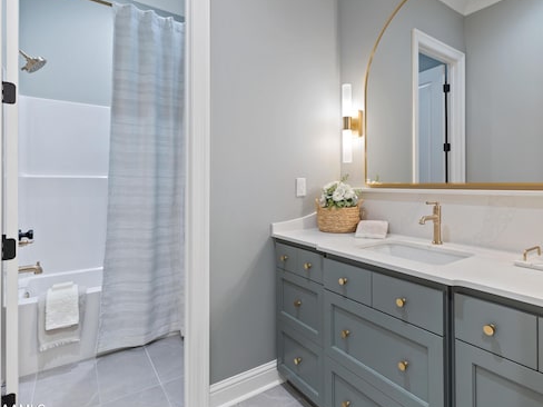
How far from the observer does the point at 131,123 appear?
242cm

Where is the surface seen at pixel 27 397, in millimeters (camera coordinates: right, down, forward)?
(-1302, 1043, 1940)

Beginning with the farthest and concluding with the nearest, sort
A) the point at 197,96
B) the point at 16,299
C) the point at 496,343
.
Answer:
the point at 197,96 → the point at 16,299 → the point at 496,343

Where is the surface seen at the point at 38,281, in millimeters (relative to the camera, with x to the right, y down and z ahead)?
(-1715, 578, 2643)

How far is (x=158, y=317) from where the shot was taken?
2559mm

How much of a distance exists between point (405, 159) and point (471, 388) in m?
1.15

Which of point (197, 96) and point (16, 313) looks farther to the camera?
point (197, 96)

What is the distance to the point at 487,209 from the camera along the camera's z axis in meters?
1.40

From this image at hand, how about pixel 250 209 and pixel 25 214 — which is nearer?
pixel 250 209

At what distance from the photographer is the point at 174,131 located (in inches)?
101

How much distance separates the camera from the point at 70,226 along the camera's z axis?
2.92 metres

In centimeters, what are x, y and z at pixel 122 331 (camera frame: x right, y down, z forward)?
(-101, 88, 241)

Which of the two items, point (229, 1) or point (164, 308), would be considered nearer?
point (229, 1)

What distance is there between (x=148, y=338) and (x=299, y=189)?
5.20 feet

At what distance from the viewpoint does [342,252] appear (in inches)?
55.1

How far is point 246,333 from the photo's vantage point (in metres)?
1.87

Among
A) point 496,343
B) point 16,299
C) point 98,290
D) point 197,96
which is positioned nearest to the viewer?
point 496,343

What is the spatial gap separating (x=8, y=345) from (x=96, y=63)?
7.96ft

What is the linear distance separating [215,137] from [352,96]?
3.13 ft

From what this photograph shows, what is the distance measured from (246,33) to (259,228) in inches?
42.6

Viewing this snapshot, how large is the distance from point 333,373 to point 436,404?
523 millimetres

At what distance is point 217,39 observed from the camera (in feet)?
5.64

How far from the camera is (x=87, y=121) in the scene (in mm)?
2970
